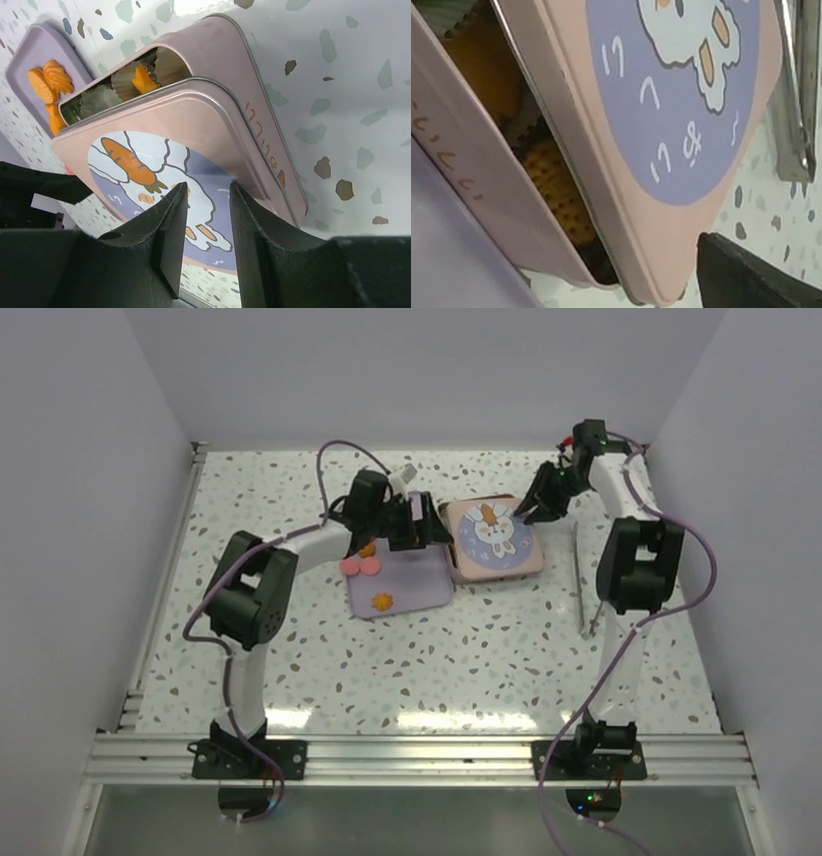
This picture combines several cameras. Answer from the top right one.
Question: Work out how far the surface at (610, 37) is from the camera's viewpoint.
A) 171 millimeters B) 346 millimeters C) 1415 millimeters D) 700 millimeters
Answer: A) 171 millimeters

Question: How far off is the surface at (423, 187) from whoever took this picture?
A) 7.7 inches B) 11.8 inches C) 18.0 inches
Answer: A) 7.7 inches

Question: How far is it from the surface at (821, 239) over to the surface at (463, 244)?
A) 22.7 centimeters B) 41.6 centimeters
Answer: B) 41.6 centimeters

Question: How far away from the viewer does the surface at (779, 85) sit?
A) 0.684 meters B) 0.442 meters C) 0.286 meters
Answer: B) 0.442 meters

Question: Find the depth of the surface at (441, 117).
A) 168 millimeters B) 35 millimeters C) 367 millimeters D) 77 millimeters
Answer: A) 168 millimeters

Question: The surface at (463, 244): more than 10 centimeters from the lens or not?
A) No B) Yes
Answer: B) Yes

